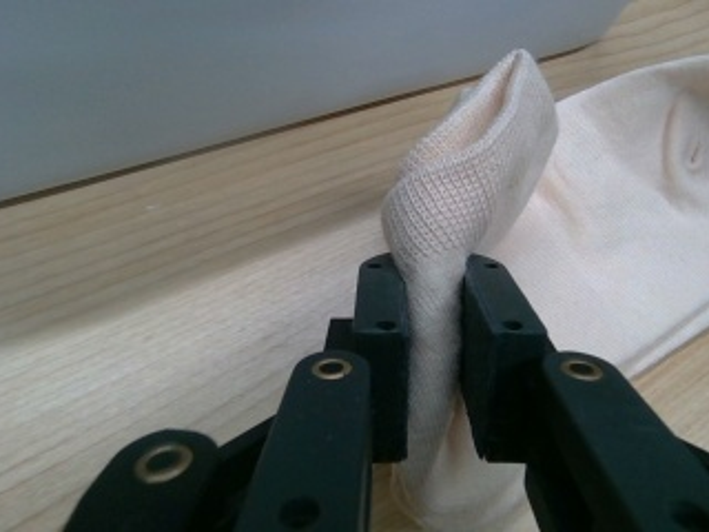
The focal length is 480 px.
**How much further from the lens than the knitted cuff near (464, 189) is the point at (656, 58)?
[a] 16.9 inches
[b] 9.1 inches
[c] 4.9 inches
[d] 31.4 inches**
c

**How much further from the lens than the point at (650, 389) is the point at (346, 98)?
[a] 1.0 inches
[b] 1.5 inches**
b

**How much further from the lens than the point at (519, 404) is the point at (49, 510)?
[a] 0.4 inches
[b] 0.6 inches
[c] 1.0 inches
[d] 1.8 inches**
c

**How much further from the lens than the point at (18, 56) is the point at (379, 174)?
[a] 1.1 inches
[b] 2.2 inches
[c] 0.6 inches
[d] 4.3 inches**
b

